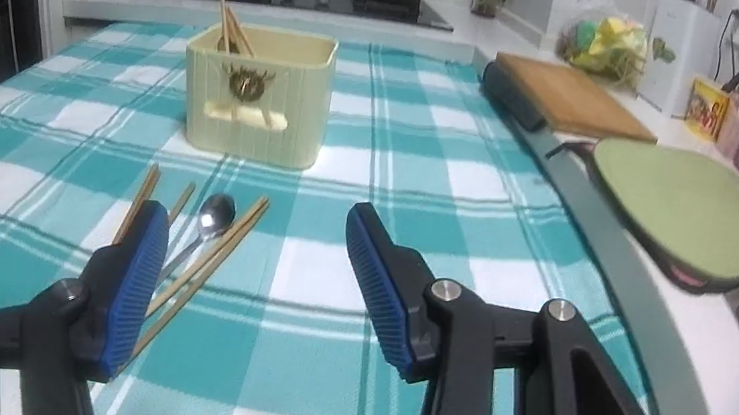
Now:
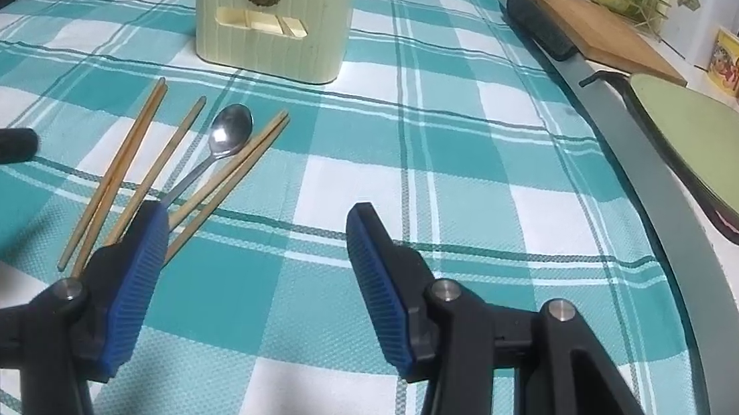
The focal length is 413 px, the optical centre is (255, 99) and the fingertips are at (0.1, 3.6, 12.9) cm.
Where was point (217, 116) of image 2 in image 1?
[204, 202]
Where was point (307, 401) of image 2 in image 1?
out of view
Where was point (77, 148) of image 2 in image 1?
[80, 227]
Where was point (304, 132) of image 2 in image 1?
[282, 216]
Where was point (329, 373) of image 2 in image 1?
out of view
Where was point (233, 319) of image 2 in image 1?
[215, 376]
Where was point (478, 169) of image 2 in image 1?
[440, 245]
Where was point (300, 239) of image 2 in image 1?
[275, 311]
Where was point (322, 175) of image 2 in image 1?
[296, 254]
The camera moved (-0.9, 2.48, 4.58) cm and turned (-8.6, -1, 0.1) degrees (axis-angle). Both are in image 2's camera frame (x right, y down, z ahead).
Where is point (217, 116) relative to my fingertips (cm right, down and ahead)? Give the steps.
Match in image 1: (204, 202)
Lens distortion: too large to triangulate
Estimated depth ≈ 33.4 cm
Right of the camera = (x − centre x) × depth / focal length = (217 − 255) × 33.4 / 413 = -3.1 cm
Down from the camera = (y − centre y) × depth / focal length = (116 − 99) × 33.4 / 413 = 1.4 cm
From the fingertips = (right, down, depth) − fingertips = (-3.1, 1.4, 33.4) − (0.1, 3.6, 12.9) = (-3.2, -2.2, 20.5) cm
Between the fingers? no
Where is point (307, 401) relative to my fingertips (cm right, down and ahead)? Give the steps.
Match in image 1: out of view, so can't triangulate
Estimated depth ≈ 16.1 cm
Right of the camera ≈ 2.5 cm
Down from the camera ≈ 14.8 cm
From the fingertips = (right, down, depth) − fingertips = (2.5, 14.8, 16.1) − (0.1, 3.6, 12.9) = (2.4, 11.2, 3.2) cm
Between the fingers? no
